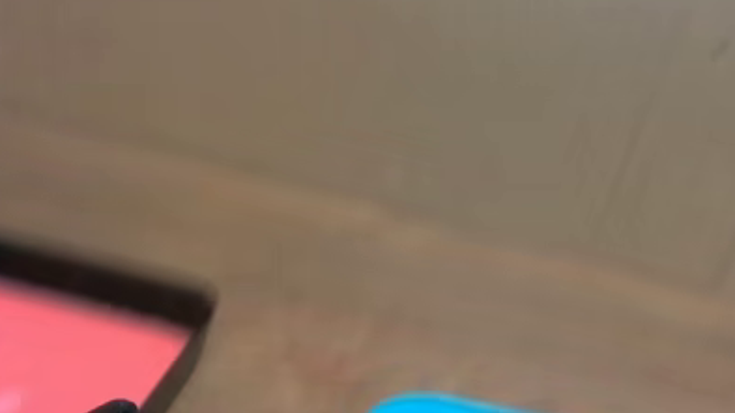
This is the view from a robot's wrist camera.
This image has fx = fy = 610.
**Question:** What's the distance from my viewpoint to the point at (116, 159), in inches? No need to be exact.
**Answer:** 24in

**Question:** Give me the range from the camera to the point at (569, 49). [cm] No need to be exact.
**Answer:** 56cm

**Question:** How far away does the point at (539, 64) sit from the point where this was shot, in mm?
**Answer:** 572mm

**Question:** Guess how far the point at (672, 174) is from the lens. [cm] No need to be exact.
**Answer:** 58cm

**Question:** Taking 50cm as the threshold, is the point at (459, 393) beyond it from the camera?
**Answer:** nope

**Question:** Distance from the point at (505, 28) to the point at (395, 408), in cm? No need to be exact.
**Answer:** 38cm

